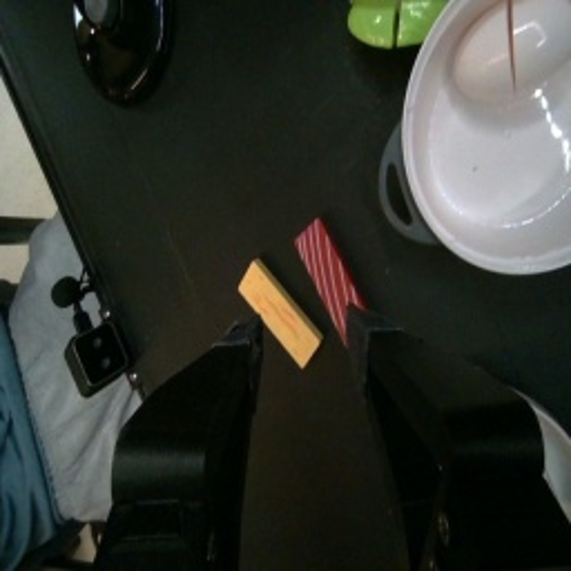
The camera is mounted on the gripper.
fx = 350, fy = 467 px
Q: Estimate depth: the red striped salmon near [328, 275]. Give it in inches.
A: ~10.4 in
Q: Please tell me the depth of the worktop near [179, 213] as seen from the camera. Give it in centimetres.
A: ~32.1 cm
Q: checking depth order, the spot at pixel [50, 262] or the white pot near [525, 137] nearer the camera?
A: the white pot near [525, 137]
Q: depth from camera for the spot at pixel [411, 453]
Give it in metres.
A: ~0.107 m
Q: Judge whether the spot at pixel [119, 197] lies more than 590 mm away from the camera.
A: no
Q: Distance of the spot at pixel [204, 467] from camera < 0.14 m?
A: yes
